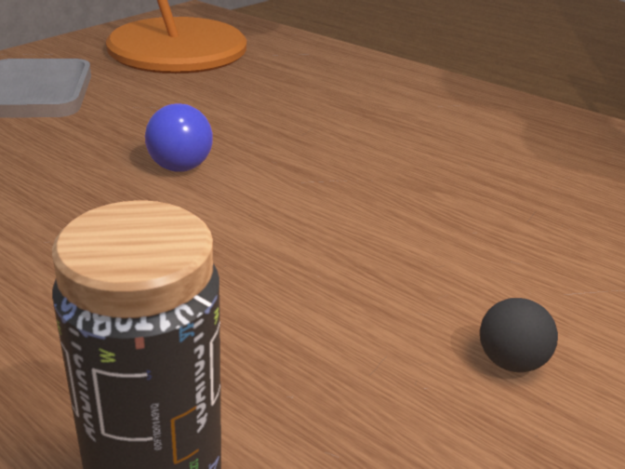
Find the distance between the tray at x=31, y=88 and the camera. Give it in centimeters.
Approximately 71.7cm
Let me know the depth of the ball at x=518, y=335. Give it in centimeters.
Approximately 39.0cm
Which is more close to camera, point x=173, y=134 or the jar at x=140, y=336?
The jar at x=140, y=336
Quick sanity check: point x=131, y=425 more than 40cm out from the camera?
No
